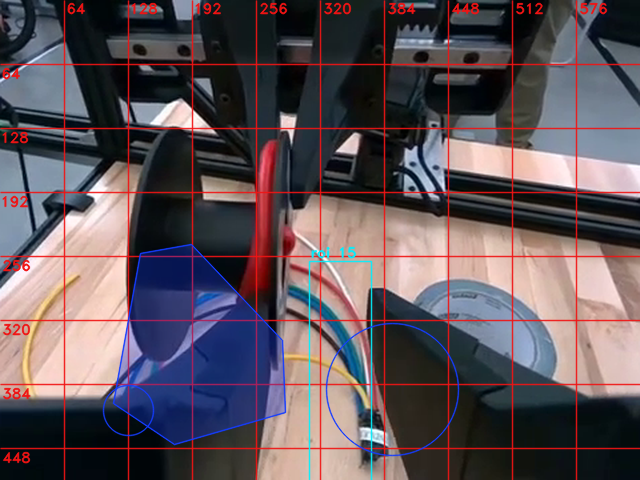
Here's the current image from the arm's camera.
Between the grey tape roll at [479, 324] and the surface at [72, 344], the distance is 0.363 meters.
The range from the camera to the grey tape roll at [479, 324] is 0.380 meters.
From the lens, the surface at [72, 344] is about 0.376 meters away.
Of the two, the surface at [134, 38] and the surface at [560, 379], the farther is the surface at [560, 379].
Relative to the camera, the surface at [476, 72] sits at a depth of 0.189 meters.
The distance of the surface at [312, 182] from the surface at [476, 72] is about 0.096 meters.
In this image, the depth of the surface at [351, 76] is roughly 0.172 meters.
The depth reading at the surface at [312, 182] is 0.145 meters.
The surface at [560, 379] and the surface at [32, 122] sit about 0.749 meters from each other.
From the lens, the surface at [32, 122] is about 0.614 meters away.
